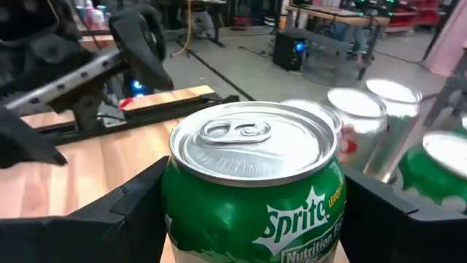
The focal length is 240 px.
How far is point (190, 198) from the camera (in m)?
0.067
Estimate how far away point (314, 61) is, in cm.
367.6
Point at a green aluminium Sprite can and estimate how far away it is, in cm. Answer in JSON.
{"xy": [253, 181], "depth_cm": 6.1}
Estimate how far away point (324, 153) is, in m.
0.071
